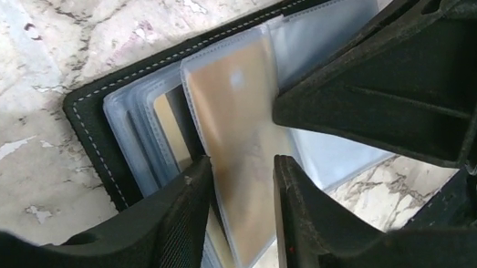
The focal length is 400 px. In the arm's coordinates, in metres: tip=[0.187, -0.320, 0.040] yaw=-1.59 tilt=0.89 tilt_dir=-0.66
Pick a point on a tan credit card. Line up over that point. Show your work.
Tan credit card: at (171, 123)
Going straight down, the gripper lands at: (221, 154)
Gap right in the image ≈ -0.021 m
Gap up in the image ≈ 0.016 m
Image right, in the arm's axes = (cos(yaw), sin(yaw)) = (cos(-1.59), sin(-1.59)) = (-0.019, -1.000)
Image up, in the arm's axes = (-sin(yaw), cos(yaw)) = (1.000, -0.019)
Move = gap right × image right + gap up × image up = -0.021 × (-0.019, -1.000) + 0.016 × (1.000, -0.019) = (0.016, 0.021) m
Target = tip + move = (0.187, -0.320) + (0.016, 0.021) = (0.203, -0.299) m
Distance to move = √(0.016² + 0.021²) = 0.026 m
Lined up already (within 0.02 m)? 0.026 ≥ 0.02, so no
